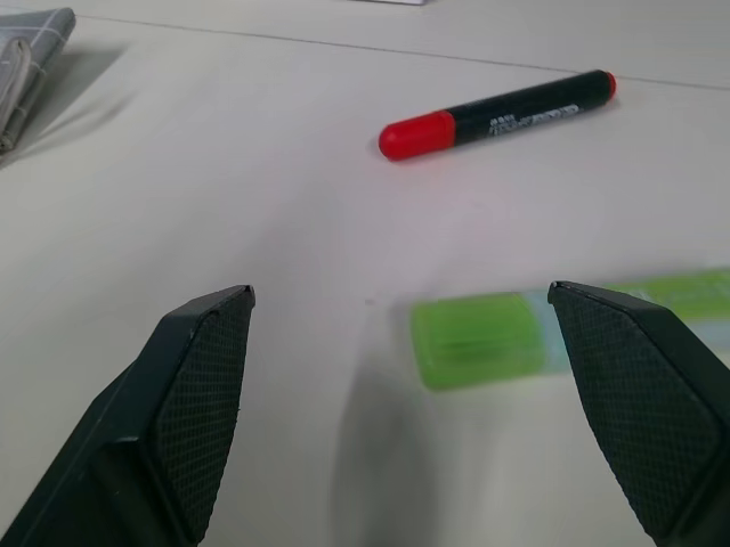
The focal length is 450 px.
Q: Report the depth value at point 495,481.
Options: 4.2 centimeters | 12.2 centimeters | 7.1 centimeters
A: 12.2 centimeters
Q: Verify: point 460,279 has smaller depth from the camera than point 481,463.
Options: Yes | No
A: No
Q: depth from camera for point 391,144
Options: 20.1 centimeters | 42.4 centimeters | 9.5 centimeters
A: 20.1 centimeters
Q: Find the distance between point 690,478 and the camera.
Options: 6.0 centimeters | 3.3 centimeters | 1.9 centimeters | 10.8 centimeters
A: 6.0 centimeters
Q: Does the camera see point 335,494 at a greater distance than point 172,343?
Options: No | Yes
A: Yes
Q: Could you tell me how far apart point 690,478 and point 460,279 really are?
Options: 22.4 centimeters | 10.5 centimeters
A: 10.5 centimeters
